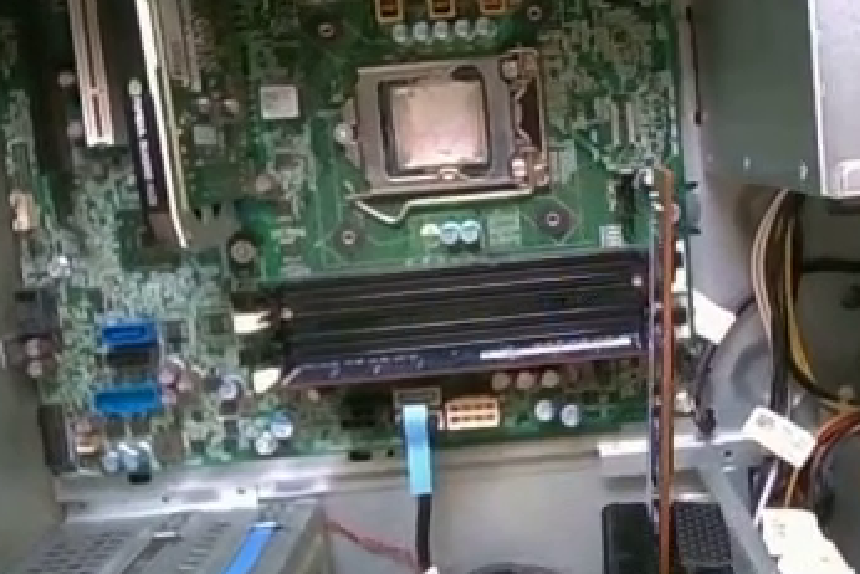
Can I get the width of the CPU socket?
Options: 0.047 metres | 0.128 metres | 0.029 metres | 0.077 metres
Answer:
0.047 metres
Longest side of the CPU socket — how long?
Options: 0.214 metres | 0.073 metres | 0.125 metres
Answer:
0.073 metres
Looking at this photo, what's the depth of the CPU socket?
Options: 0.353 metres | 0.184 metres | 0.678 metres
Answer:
0.353 metres
